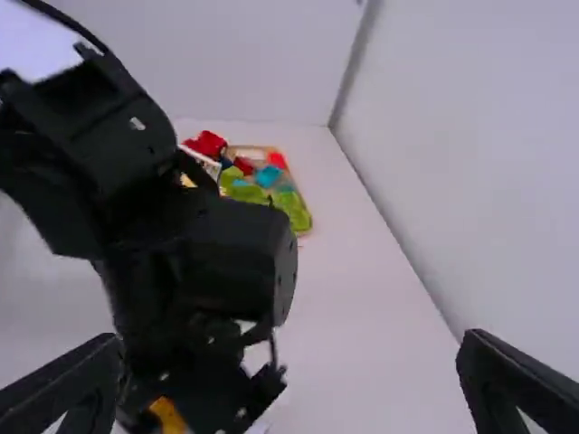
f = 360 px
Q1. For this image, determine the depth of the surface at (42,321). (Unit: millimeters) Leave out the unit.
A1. 432

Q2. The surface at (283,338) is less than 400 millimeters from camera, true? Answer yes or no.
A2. No.

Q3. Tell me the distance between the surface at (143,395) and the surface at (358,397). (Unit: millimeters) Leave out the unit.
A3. 312

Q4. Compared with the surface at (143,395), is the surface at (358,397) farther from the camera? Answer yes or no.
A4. Yes.

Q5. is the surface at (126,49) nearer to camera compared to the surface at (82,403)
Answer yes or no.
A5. No.

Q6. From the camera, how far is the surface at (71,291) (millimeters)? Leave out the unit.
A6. 468

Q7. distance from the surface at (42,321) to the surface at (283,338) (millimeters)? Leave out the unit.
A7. 304

